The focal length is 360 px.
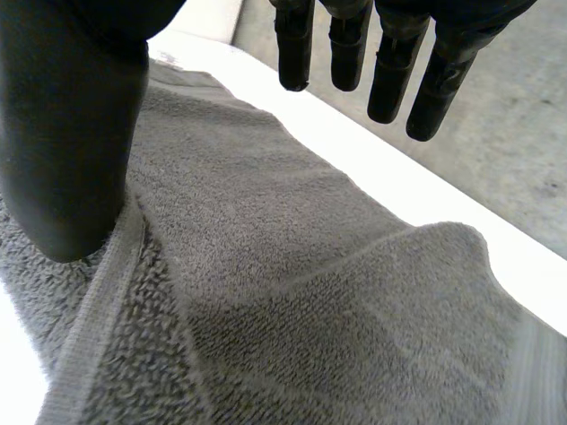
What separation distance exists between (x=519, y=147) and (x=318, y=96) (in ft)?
1.30

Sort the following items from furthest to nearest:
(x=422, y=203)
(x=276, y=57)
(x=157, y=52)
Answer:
(x=276, y=57) → (x=157, y=52) → (x=422, y=203)

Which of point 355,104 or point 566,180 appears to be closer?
point 566,180

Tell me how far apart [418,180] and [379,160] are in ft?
0.22

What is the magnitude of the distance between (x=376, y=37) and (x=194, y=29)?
44.1 centimetres

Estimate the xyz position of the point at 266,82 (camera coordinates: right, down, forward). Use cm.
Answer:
(-3.4, -26.7, 72.0)

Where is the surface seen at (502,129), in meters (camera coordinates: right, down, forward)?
(0.332, -0.126, 0.533)

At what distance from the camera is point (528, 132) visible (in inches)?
20.12

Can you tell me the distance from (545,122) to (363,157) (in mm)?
253

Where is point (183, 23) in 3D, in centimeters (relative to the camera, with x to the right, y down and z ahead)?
(-23.2, -43.9, 81.1)

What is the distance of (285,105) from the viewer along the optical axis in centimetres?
62.3

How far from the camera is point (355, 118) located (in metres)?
0.71

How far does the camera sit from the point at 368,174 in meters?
0.49

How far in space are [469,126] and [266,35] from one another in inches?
20.81

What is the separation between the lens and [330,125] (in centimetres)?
62.3

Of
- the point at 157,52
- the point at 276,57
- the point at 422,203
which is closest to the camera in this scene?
the point at 422,203

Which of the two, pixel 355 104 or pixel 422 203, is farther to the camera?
pixel 355 104

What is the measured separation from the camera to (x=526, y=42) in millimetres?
498

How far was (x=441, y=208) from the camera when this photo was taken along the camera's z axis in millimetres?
486

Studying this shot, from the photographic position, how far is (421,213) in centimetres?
44.4

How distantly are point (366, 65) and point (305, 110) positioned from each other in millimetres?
155

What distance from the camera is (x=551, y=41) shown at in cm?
47.9

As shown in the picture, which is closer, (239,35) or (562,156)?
(562,156)
